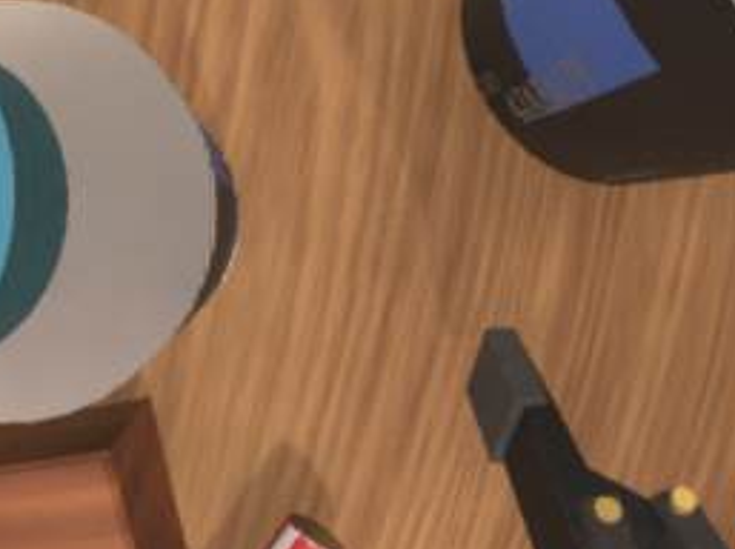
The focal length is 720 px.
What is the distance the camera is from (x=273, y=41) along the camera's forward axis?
5.74 inches

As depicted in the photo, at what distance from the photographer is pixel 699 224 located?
160 mm

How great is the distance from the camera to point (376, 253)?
0.495 feet

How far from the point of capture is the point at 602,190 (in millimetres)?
157

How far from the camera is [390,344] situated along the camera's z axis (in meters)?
0.153

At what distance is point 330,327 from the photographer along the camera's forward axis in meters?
0.151

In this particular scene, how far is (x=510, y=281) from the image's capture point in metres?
0.155
